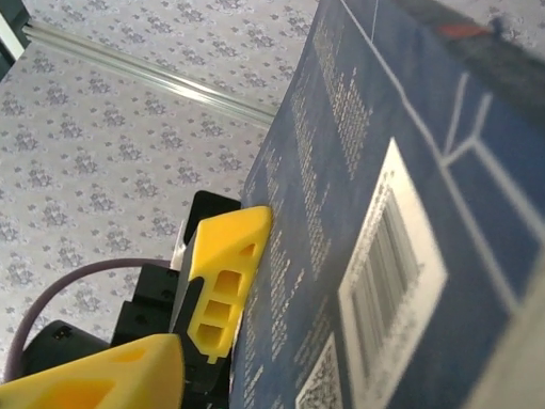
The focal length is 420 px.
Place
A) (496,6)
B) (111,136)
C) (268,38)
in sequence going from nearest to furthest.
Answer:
(496,6) < (268,38) < (111,136)

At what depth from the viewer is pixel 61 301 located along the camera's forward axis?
709 mm

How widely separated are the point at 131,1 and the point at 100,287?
50.3 cm

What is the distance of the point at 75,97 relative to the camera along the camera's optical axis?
0.853m

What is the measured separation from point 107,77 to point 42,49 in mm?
156

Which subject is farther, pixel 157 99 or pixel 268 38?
pixel 157 99

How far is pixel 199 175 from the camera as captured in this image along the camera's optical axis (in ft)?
2.711

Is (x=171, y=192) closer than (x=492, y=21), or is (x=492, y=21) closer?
(x=492, y=21)

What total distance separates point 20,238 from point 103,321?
0.219 metres

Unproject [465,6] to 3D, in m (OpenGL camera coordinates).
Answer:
(0.241, 0.246, -0.508)

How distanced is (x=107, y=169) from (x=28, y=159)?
15.1 centimetres

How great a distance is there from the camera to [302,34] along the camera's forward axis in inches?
25.74

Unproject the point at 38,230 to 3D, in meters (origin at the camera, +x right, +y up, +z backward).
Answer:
(-0.424, -0.046, -0.753)

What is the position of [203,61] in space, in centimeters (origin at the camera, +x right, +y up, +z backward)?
(-13.5, 27.9, -80.4)

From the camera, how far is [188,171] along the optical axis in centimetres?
82.7

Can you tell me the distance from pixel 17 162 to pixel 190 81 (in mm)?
372

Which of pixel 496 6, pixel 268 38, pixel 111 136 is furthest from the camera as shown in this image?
pixel 111 136

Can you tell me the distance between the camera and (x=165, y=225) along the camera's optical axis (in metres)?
0.784

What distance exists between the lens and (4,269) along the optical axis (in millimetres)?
723

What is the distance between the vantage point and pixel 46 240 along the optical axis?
2.453 ft

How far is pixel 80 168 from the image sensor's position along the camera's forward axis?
0.803 m

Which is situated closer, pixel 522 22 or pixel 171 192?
pixel 522 22

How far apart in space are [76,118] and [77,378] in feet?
2.851
